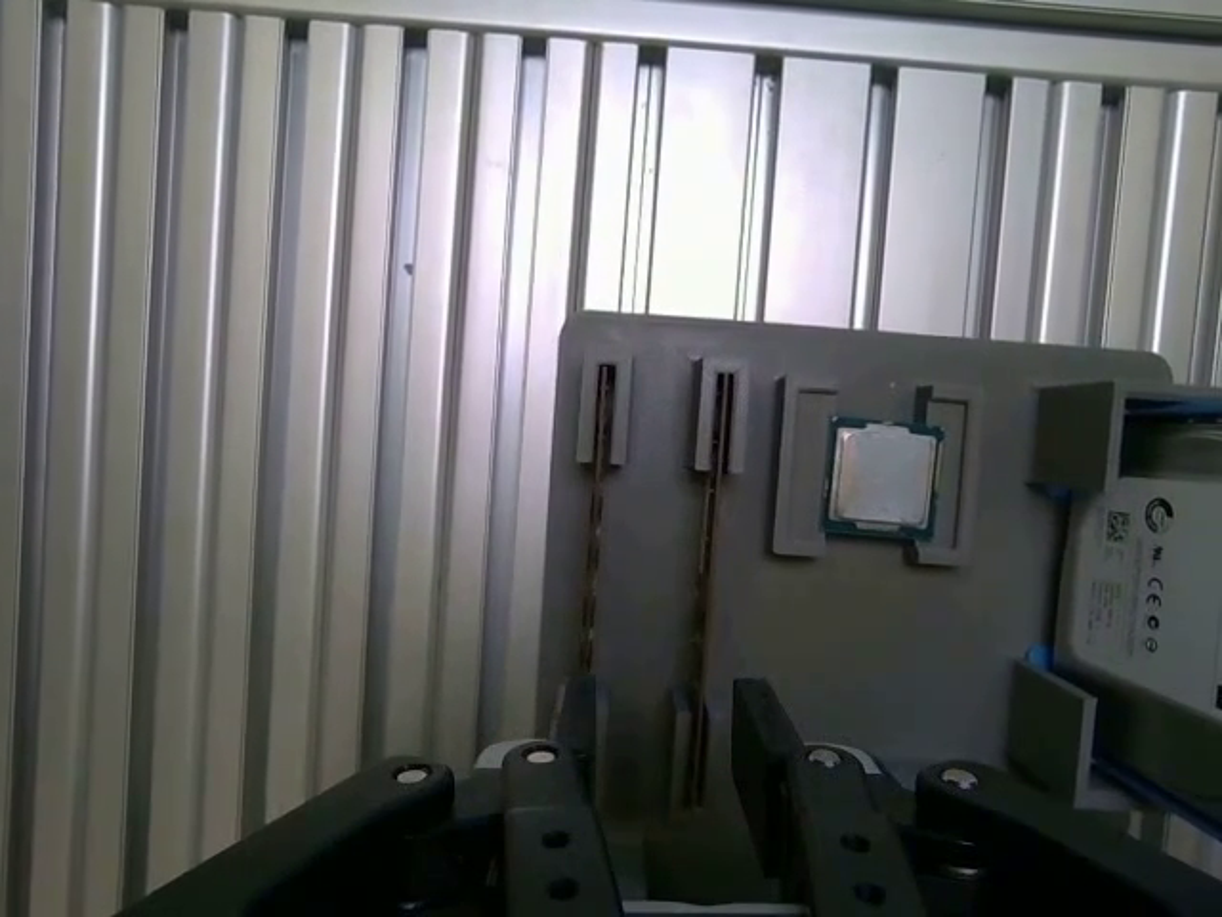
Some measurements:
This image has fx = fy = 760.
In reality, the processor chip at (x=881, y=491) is 3.4 centimetres wide.
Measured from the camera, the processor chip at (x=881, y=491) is 23.9 centimetres away.
